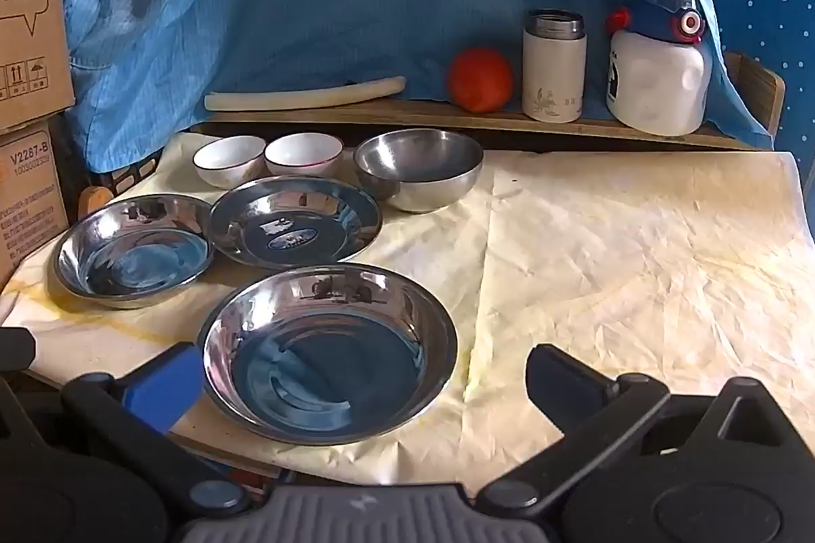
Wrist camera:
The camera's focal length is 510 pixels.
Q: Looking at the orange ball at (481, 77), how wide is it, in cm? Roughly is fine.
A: About 7 centimetres.
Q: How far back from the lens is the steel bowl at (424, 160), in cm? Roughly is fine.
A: 53 centimetres.
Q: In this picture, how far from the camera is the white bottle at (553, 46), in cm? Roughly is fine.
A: Maybe 46 centimetres.
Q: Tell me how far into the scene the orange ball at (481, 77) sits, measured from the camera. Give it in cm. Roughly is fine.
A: Approximately 51 centimetres.
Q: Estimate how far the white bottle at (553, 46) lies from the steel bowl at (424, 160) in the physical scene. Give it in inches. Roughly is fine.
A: 7 inches
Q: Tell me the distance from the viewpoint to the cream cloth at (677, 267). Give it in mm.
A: It's roughly 390 millimetres from the lens.
